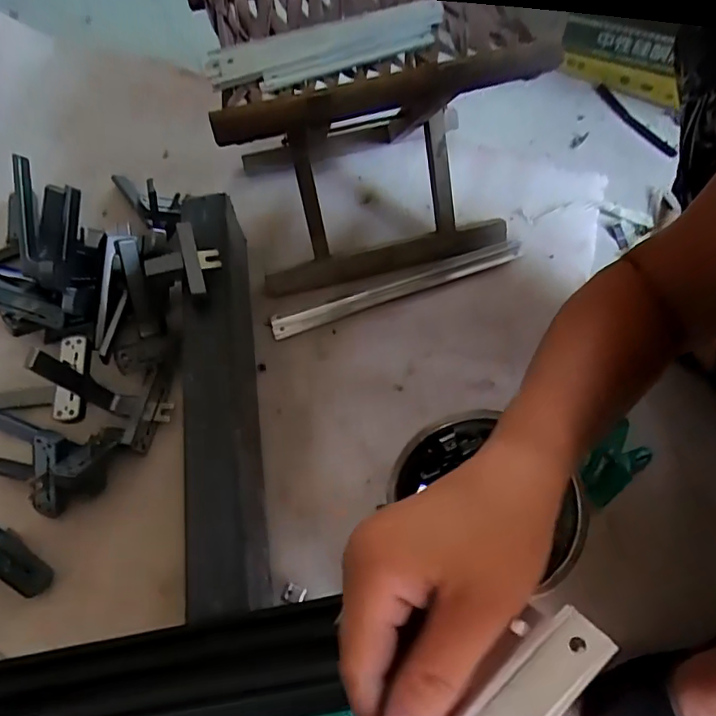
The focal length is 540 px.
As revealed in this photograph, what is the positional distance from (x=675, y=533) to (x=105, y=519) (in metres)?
0.62

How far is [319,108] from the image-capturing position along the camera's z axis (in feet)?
1.57

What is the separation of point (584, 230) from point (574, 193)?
0.183ft

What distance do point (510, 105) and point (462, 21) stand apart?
0.29 meters

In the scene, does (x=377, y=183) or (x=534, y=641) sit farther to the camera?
(x=377, y=183)

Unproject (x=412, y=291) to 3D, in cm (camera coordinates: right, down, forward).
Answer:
(6.8, -8.4, 68.0)

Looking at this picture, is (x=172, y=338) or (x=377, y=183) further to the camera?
(x=377, y=183)

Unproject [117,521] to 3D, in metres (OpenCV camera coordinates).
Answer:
(-0.257, 0.175, 0.581)

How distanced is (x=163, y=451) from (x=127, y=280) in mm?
219

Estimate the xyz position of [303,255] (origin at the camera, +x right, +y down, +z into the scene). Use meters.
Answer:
(-0.084, -0.157, 0.829)

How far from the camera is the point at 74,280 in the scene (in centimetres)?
63.8

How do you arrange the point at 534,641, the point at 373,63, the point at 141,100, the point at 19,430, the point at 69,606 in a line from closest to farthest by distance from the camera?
1. the point at 534,641
2. the point at 373,63
3. the point at 69,606
4. the point at 19,430
5. the point at 141,100

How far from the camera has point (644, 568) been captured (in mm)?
592

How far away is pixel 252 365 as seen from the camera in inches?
26.26

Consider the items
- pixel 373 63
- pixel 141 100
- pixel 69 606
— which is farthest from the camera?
pixel 141 100

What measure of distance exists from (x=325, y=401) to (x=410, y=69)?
1.158 ft

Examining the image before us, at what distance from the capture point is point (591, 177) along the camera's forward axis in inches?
29.39

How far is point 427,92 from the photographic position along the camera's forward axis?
19.02 inches

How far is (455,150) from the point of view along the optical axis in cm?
74.6

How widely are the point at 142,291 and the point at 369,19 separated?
1.313ft

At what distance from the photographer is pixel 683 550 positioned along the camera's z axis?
0.59 m

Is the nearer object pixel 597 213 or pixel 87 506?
pixel 87 506

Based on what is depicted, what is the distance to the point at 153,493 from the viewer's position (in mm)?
589
